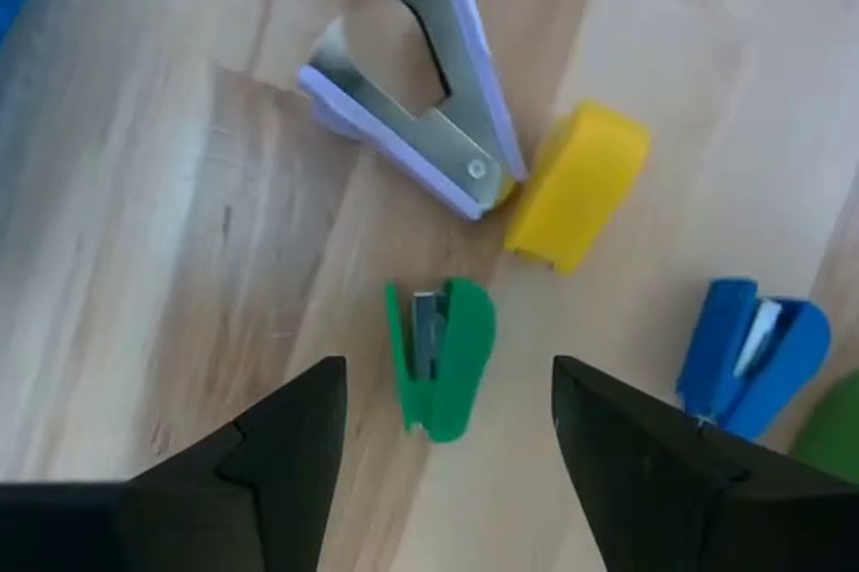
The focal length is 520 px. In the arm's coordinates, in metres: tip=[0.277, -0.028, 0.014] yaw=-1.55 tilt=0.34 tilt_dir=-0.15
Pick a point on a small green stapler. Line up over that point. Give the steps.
Small green stapler: pixel (439, 355)
Where the gripper would land: (445, 368)
Offset right in the image ≈ -0.001 m
Offset up in the image ≈ 0.003 m
Image right, in the arm's axes = (cos(yaw), sin(yaw)) = (cos(-1.55), sin(-1.55)) = (0.021, -1.000)
Image up, in the arm's axes = (-sin(yaw), cos(yaw)) = (1.000, 0.021)
Move = offset right * image right + offset up * image up = -0.001 * (0.021, -1.000) + 0.003 * (1.000, 0.021) = (0.003, 0.001) m
New position = tip + move = (0.277, -0.028) + (0.003, 0.001) = (0.280, -0.027) m
Distance to move = sqrt(0.003^2 + 0.001^2) = 0.003 m
Already lined up (within 0.02 m)? 0.003 < 0.02, so yes
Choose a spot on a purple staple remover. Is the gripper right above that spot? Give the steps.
Purple staple remover: pixel (447, 152)
Where the gripper would land: (445, 368)
Offset right in the image ≈ 0.001 m
Offset up in the image ≈ 0.050 m
Image right, in the arm's axes = (cos(yaw), sin(yaw)) = (cos(-1.55), sin(-1.55)) = (0.021, -1.000)
Image up, in the arm's axes = (-sin(yaw), cos(yaw)) = (1.000, 0.021)
Move = offset right * image right + offset up * image up = 0.001 * (0.021, -1.000) + 0.050 * (1.000, 0.021) = (0.050, 0.000) m
New position = tip + move = (0.277, -0.028) + (0.050, 0.000) = (0.327, -0.028) m
Distance to move = sqrt(0.050^2 + 0.000^2) = 0.050 m
Lined up (within 0.02 m)? 0.050 >= 0.02, so no
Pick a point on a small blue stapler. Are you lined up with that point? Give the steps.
Small blue stapler: pixel (750, 355)
Where the gripper would land: (445, 368)
Offset right in the image ≈ 0.078 m
Offset up in the image ≈ 0.001 m
Image right, in the arm's axes = (cos(yaw), sin(yaw)) = (cos(-1.55), sin(-1.55)) = (0.021, -1.000)
Image up, in the arm's axes = (-sin(yaw), cos(yaw)) = (1.000, 0.021)
Move = offset right * image right + offset up * image up = 0.078 * (0.021, -1.000) + 0.001 * (1.000, 0.021) = (0.003, -0.078) m
New position = tip + move = (0.277, -0.028) + (0.003, -0.078) = (0.280, -0.106) m
Distance to move = sqrt(0.003^2 + (-0.078)^2) = 0.078 m
Lined up (within 0.02 m)? 0.078 >= 0.02, so no
